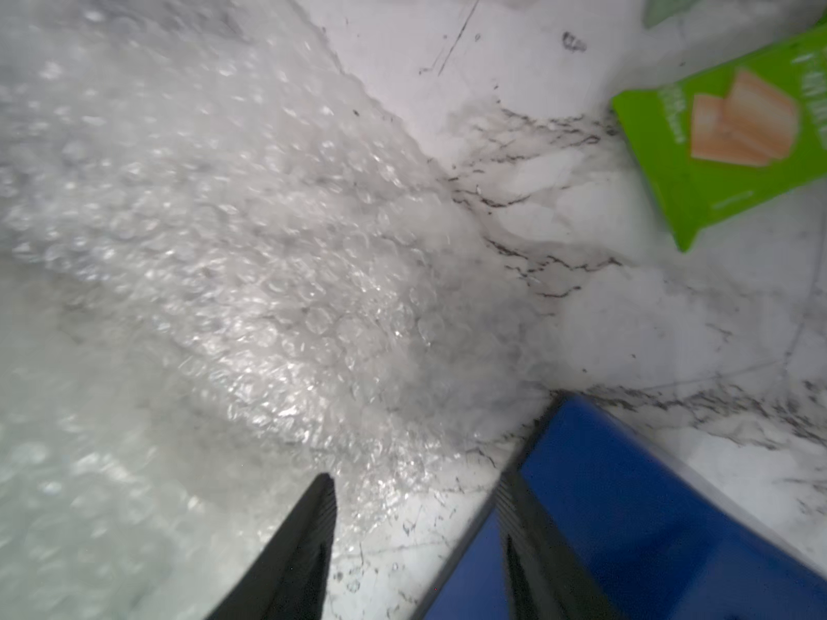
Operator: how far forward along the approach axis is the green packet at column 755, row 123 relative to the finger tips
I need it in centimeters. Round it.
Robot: 6 centimeters more.
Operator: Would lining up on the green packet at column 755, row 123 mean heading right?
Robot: yes
